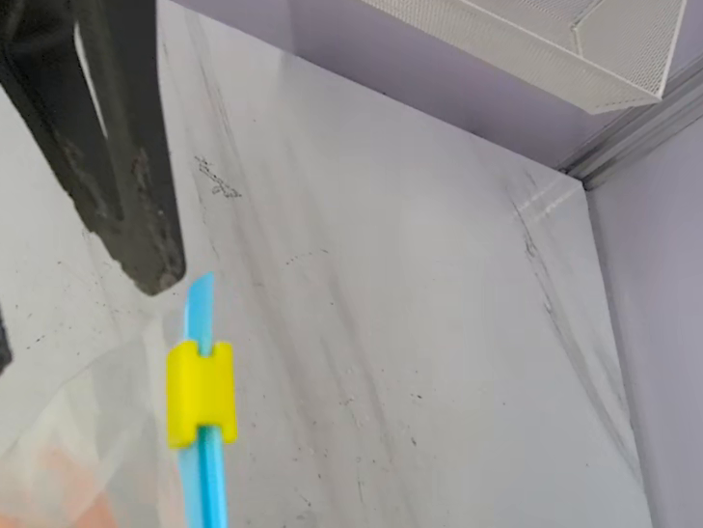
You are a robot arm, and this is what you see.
Can you tell how far the light-blue zipper strip at pixel (209, 521) is from the camera? (Unit: centimetres) Answer: 9.6 cm
How far off is pixel (215, 44) from whoever took this picture? (Unit: centimetres) Answer: 59.0 cm
Seen from the camera, which is farther off, pixel (146, 179) or pixel (611, 3)? Answer: Pixel (611, 3)
depth from camera for pixel (658, 152)
(Unit: centimetres) Answer: 76.8 cm
distance from camera to pixel (665, 375)? (Unit: centimetres) Answer: 68.2 cm
Let me know the depth of pixel (463, 266). (Unit: centimetres) Answer: 63.1 cm
